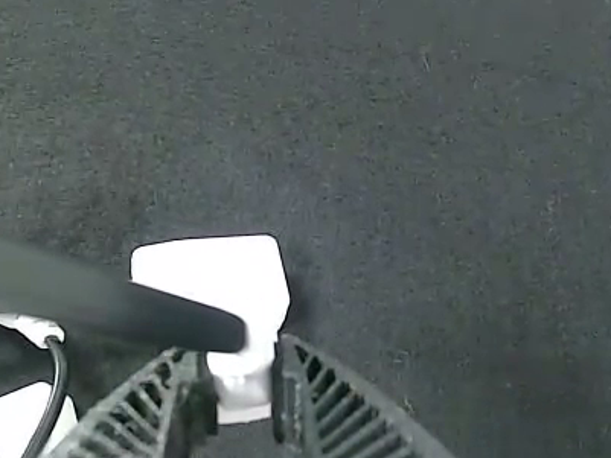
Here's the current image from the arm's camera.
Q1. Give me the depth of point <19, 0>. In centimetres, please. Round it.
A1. 31cm.

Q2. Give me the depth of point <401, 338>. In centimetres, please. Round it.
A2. 23cm.

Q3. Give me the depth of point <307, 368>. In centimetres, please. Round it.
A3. 12cm.

